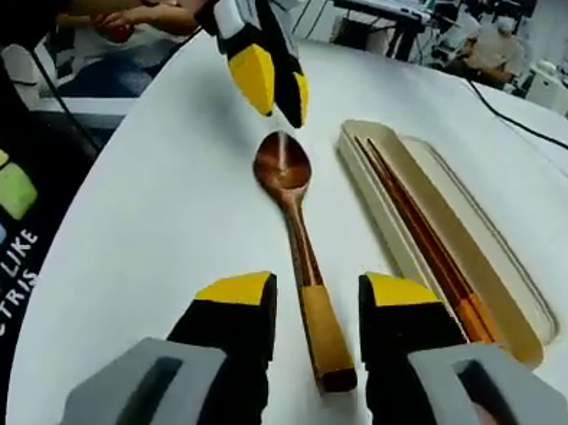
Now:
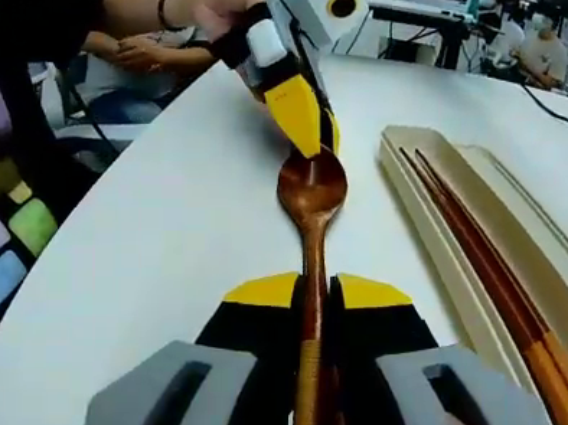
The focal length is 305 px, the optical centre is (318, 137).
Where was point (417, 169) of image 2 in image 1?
[370, 158]
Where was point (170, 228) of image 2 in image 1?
[167, 205]
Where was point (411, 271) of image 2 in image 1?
[365, 242]
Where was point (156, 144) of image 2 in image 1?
[141, 126]
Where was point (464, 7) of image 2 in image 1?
[424, 6]
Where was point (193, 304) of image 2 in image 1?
[199, 270]
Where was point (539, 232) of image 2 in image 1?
[470, 219]
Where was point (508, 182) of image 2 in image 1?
[446, 174]
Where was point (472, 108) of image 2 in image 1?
[419, 103]
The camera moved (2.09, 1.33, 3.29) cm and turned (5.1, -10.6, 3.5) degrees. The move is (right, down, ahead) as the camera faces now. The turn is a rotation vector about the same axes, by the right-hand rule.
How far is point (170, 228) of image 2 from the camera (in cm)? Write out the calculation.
Match in image 1: (167, 205)
Lens distortion: too large to triangulate
Estimated depth ≈ 14.1 cm
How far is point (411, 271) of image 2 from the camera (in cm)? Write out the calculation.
Match in image 1: (365, 242)
Lens distortion: too large to triangulate
Estimated depth ≈ 13.4 cm
